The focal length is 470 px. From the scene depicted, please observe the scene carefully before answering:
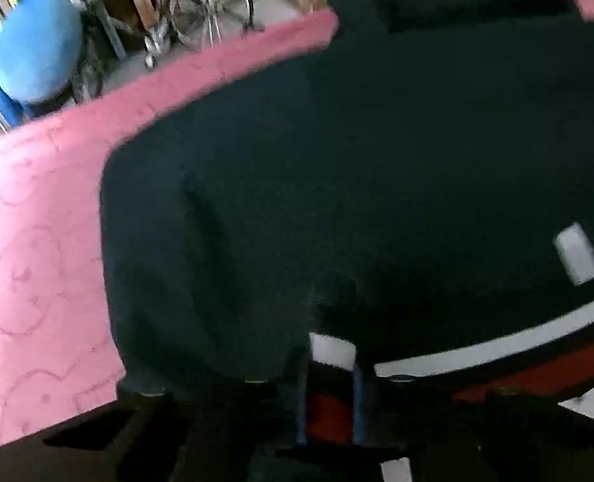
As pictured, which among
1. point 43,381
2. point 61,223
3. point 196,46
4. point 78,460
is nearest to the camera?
point 78,460

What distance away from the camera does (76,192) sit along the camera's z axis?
25.6cm

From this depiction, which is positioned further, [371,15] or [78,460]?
[371,15]

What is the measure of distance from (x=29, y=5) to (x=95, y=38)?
0.059m

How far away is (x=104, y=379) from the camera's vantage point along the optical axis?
0.187m

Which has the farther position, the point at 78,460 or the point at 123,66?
the point at 123,66

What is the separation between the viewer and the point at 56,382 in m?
0.191

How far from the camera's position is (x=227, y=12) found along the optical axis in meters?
0.315

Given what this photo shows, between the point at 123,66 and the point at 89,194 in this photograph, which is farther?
the point at 123,66

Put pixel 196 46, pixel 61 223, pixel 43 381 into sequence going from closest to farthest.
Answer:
pixel 43 381, pixel 61 223, pixel 196 46

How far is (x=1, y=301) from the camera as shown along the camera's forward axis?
0.732 feet

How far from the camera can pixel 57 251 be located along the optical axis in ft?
0.766

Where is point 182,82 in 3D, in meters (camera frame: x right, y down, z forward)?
(-0.076, -0.103, 0.293)

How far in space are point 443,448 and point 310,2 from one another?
35.0 cm

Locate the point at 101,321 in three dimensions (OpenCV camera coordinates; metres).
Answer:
(-0.091, 0.036, 0.205)

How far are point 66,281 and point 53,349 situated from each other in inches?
1.45

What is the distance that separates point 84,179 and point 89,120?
0.177 feet

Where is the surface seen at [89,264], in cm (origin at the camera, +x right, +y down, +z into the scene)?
(-10.5, 1.1, 22.4)

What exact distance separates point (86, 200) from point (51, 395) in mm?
112

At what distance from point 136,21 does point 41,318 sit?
23.0cm

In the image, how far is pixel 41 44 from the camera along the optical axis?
0.832 ft

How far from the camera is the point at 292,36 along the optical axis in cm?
30.6

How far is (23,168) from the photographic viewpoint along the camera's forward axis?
0.280 metres
